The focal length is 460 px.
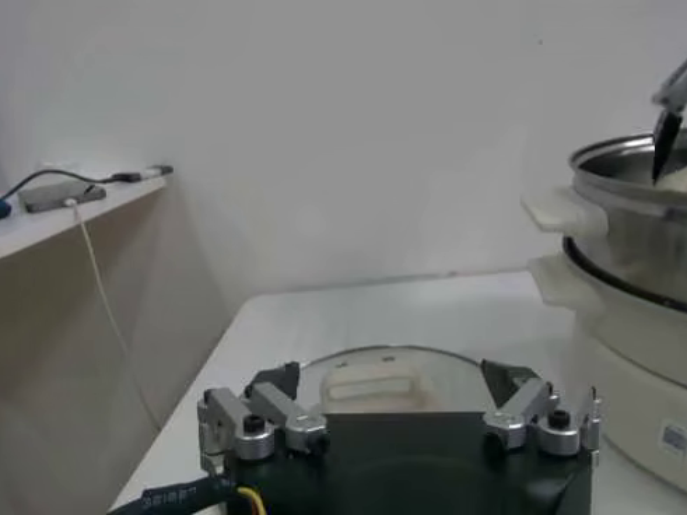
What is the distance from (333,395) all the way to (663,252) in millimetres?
266

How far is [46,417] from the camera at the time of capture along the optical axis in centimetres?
89.1

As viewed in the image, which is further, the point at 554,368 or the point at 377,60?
the point at 377,60

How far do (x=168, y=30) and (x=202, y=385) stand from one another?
1.568ft

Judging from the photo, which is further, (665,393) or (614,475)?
(614,475)

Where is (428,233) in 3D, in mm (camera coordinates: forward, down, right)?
(705, -38, 133)

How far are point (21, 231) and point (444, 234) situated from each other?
526 millimetres

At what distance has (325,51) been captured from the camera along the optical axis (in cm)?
63.0

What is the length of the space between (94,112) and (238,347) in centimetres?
41.4

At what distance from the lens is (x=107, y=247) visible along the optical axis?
2.514ft

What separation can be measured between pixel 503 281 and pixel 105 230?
0.63m

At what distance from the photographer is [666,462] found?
0.30 meters

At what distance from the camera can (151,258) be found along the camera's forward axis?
0.77m

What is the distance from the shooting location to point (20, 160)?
73.3 cm

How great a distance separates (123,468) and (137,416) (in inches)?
5.37

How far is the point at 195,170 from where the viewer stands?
0.71 meters

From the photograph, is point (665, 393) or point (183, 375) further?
point (183, 375)

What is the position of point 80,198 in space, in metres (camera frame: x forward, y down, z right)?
(0.539, -0.068, -0.299)

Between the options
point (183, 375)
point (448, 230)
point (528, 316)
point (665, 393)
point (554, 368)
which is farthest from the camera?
point (183, 375)

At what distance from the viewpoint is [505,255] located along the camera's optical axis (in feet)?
2.31

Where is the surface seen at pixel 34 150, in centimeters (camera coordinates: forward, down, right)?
(72.6, -16.4, -47.2)

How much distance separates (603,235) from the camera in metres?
0.31

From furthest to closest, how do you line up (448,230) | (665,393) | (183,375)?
(183,375) > (448,230) > (665,393)
